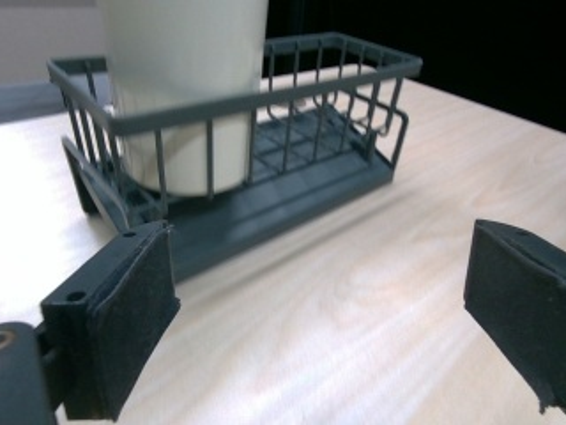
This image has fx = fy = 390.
### distance from camera to the spot at pixel (377, 314)?
21.6 centimeters.

### Straight-line distance, the tumbler at (181, 87) to the basket at (313, 167)?
Just about 14.3 centimeters.

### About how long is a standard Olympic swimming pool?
An Olympic swimming pool is 50 metres long.

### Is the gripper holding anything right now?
No, nothing.

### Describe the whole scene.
A dark grey rack with thin bars and a flat base stands on a pale, wood-grained surface, with a large off-white round container at its left end. Two dark gripper fingers are spread apart in the foreground. The background is very dark at the upper right and lighter grey at the upper left.

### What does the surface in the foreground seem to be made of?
It looks like light-coloured wood or a wood-effect laminate.

